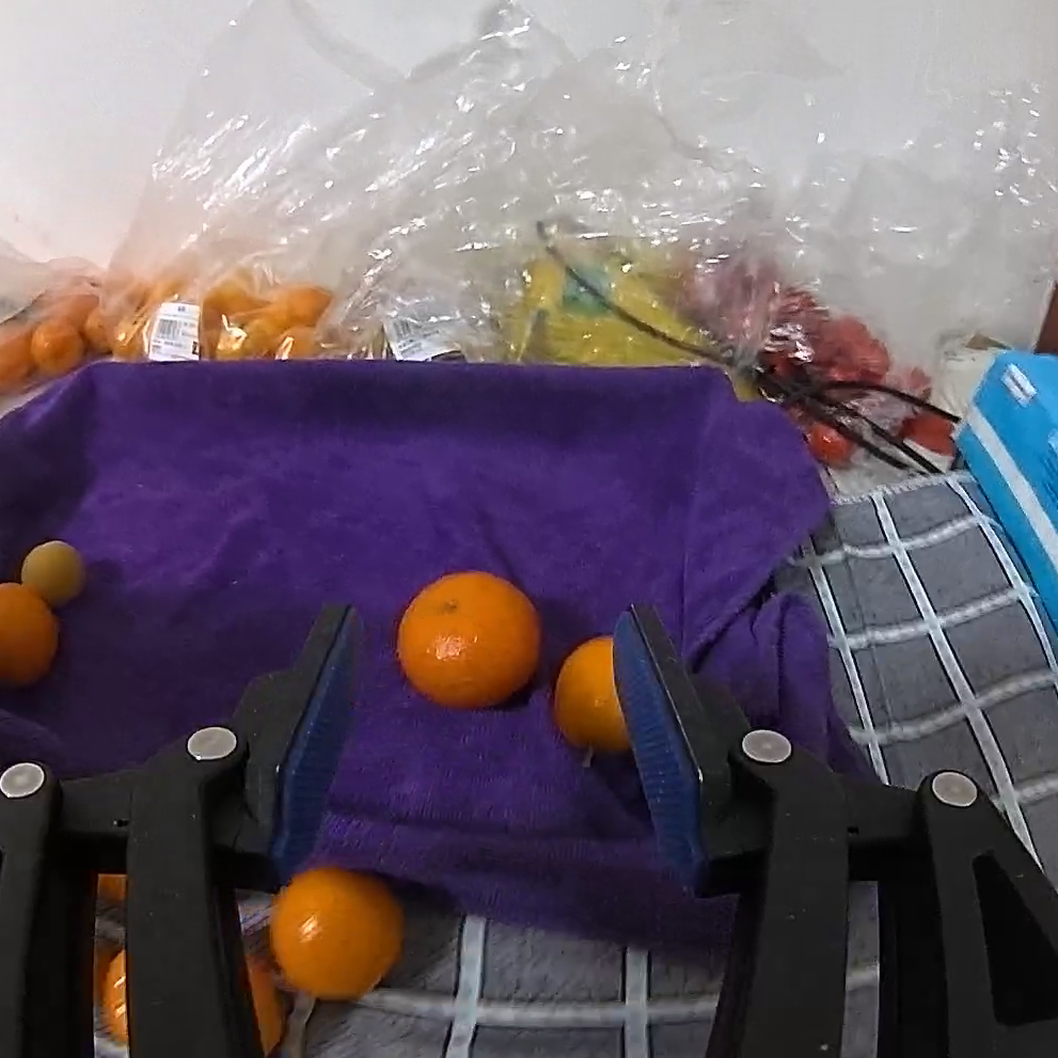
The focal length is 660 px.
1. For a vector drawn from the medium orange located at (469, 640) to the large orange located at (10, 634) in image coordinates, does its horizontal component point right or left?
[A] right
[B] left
B
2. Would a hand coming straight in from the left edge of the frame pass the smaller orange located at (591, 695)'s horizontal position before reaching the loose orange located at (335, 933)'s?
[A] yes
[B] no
B
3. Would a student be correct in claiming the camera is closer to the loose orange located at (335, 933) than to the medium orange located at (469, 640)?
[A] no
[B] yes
B
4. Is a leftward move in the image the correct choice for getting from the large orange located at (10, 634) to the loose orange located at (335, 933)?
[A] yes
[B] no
B
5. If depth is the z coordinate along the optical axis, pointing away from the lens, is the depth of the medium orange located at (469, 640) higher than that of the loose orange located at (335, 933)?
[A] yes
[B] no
A
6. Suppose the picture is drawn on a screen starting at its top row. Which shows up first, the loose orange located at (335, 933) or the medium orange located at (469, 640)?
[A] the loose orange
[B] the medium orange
B
